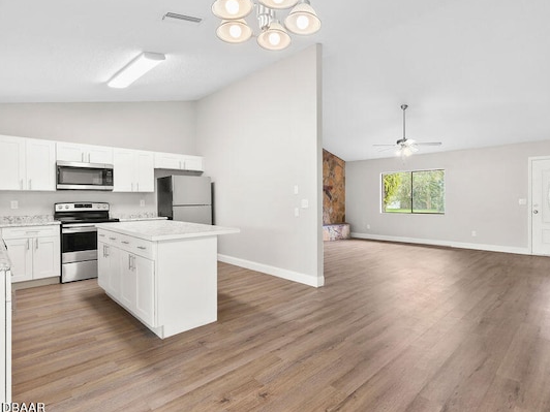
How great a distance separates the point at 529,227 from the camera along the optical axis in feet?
21.5

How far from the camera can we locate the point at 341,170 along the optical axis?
10.1 m

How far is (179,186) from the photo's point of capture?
575 cm

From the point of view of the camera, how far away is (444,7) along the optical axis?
11.5 ft

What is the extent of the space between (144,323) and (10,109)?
4.12m

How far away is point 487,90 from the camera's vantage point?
16.6 feet

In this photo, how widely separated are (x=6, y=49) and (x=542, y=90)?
23.8ft

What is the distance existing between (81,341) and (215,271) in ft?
4.03

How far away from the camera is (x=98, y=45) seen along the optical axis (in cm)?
344

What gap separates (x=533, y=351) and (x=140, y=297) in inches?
131

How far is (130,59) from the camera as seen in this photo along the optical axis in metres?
3.88

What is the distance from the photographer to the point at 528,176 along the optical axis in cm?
658

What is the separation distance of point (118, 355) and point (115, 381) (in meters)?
0.38

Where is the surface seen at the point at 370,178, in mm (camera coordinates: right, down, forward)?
(3032, -879, 9483)

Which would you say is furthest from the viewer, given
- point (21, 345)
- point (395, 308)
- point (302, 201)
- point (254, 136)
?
point (254, 136)

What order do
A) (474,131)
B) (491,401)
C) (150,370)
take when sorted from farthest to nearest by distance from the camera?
1. (474,131)
2. (150,370)
3. (491,401)

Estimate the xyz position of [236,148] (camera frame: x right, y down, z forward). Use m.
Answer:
(-0.69, -1.05, 5.60)

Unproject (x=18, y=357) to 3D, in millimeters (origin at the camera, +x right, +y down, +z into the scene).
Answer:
(-1924, 1143, 2378)

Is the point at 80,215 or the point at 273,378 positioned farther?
the point at 80,215

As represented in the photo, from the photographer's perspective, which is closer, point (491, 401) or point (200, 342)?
point (491, 401)

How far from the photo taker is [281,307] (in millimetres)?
3375

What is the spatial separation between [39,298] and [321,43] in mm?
4853
